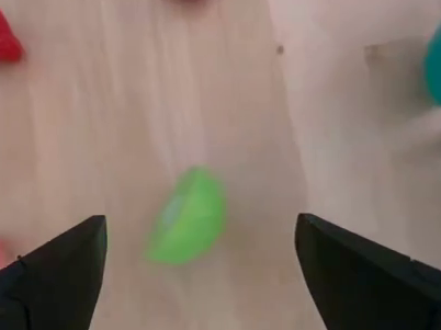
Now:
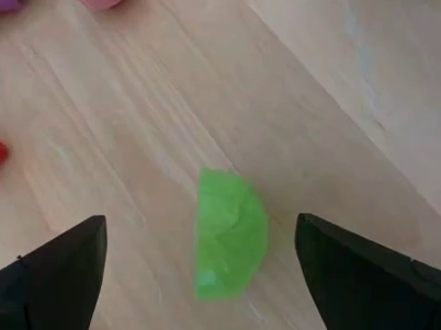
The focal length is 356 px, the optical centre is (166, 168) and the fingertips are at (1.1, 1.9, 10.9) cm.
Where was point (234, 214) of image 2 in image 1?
[210, 210]
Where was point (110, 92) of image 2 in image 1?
[143, 62]
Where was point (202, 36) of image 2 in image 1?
[236, 62]
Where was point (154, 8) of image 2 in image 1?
[212, 16]
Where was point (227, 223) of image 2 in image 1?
[203, 214]
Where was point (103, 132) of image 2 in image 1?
[121, 91]
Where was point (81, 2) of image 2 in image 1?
out of view
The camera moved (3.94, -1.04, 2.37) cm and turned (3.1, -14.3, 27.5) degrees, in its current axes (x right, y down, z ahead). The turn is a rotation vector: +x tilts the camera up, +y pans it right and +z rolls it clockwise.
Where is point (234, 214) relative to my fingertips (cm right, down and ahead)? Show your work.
Same point in image 1: (210, 210)
Lens distortion: small
Without the rotation = (210, 210) rotated by (-3.1, 14.3, -27.5) degrees = (323, 183)
Shift in x = 323 - 234 = 89 px
Pixels from centre = 323 - 166 = 157 px
Depth = (focal length * move right - pixels from centre * move ahead) / shift = (356 * 3.94 - 157 * 2.37) / 89 = (1402.64 - 372.09) / 89 = 1030.55 / 89 = 11.6 cm
Right of the camera = (x - centre x) * depth / focal length = (234 - 166) * 11.6 / 356 = 2.2 cm
Down from the camera = (y - centre y) * depth / focal length = (214 - 168) * 11.6 / 356 = 1.5 cm
From the fingertips = (right, down, depth) - fingertips = (2.2, 1.5, 11.6) - (1.1, 1.9, 10.9) = (1.1, -0.4, 0.7) cm
Between the fingers? maybe
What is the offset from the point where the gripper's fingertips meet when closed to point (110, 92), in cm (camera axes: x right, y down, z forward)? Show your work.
Same point in image 1: (143, 62)
Lens distortion: small
Without the rotation = (143, 62) rotated by (-3.1, 14.3, -27.5) degrees = (187, 84)
Shift in x = 187 - 110 = 77 px
Pixels from centre = 187 - 166 = 21 px
Depth = (focal length * move right - pixels from centre * move ahead) / shift = (356 * 3.94 - 21 * 2.37) / 77 = (1402.64 - 49.77) / 77 = 1352.87 / 77 = 17.6 cm
Right of the camera = (x - centre x) * depth / focal length = (110 - 166) * 17.6 / 356 = -2.8 cm
Down from the camera = (y - centre y) * depth / focal length = (92 - 168) * 17.6 / 356 = -3.8 cm
From the fingertips = (right, down, depth) - fingertips = (-2.8, -3.8, 17.6) - (1.1, 1.9, 10.9) = (-3.9, -5.7, 6.7) cm
Between the fingers? no
